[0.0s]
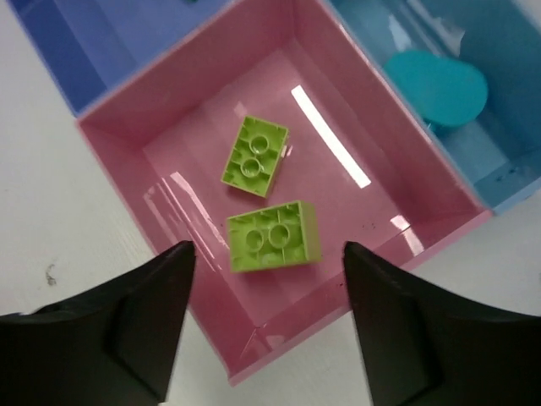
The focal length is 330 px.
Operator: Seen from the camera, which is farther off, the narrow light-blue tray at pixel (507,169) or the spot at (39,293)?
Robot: the spot at (39,293)
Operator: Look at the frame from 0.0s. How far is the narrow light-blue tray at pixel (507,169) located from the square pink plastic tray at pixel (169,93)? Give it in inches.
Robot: 8.4 inches
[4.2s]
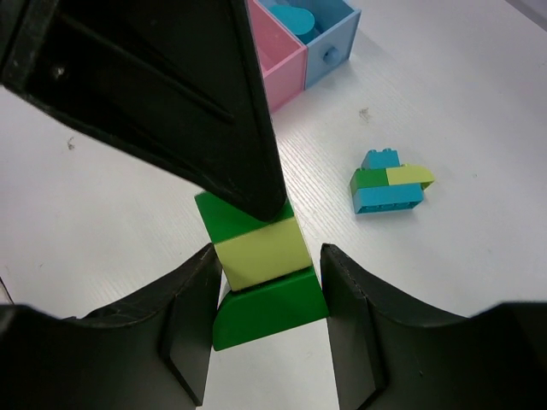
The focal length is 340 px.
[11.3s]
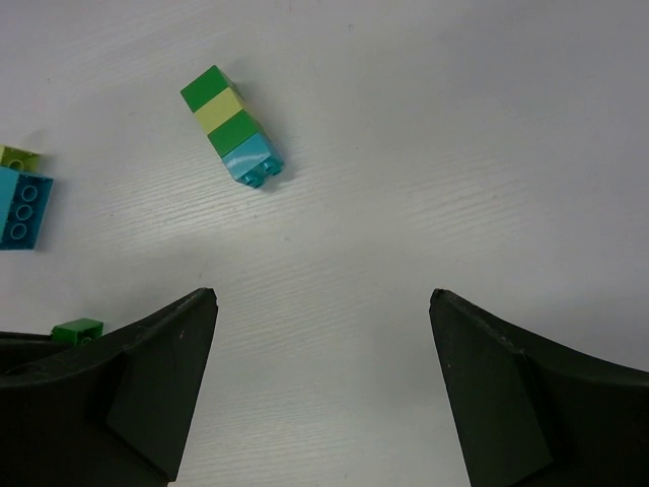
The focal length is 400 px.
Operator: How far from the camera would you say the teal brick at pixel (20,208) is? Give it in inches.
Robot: 12.3 inches
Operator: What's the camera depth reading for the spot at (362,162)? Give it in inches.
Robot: 11.1 inches
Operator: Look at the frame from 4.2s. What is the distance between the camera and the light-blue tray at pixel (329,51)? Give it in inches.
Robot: 14.7 inches
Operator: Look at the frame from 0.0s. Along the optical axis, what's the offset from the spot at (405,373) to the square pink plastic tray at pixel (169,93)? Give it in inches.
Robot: 5.0 inches
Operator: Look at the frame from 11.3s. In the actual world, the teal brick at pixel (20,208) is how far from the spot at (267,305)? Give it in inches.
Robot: 8.4 inches
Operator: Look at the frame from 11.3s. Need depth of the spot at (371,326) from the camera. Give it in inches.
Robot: 11.1 inches
